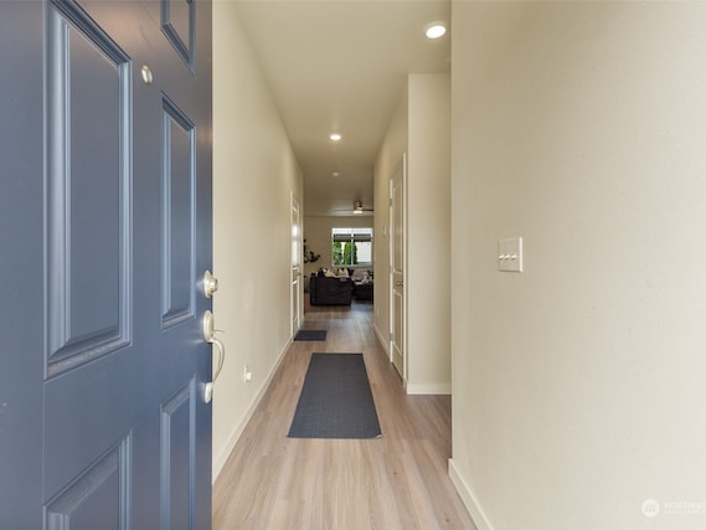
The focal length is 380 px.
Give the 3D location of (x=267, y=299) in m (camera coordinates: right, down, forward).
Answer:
(-0.74, 0.30, 3.22)

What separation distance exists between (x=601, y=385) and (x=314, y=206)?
33.2 ft

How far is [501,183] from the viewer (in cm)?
137

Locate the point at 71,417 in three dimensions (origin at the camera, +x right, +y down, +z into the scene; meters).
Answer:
(-0.39, 0.21, 0.50)

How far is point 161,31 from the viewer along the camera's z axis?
75cm

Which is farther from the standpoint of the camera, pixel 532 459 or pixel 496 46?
pixel 496 46

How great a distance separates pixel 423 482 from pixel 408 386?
1254mm

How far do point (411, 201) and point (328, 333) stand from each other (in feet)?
10.0

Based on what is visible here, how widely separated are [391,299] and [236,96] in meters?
2.61

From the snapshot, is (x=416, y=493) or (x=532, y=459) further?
(x=416, y=493)

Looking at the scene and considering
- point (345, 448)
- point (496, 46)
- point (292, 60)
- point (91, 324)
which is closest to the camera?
point (91, 324)

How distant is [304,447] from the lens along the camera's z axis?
2177 mm

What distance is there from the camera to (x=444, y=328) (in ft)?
10.4

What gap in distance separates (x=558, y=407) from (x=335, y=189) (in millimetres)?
7563

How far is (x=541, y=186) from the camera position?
44.8 inches

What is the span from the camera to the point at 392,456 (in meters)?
2.11

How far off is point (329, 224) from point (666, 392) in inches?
471

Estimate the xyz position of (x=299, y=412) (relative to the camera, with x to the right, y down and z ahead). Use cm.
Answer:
(-39, 106, 268)

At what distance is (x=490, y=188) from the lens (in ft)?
4.79

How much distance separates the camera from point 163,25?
0.76 metres

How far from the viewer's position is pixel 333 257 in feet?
41.1

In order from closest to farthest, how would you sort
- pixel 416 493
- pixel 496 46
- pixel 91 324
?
pixel 91 324 → pixel 496 46 → pixel 416 493
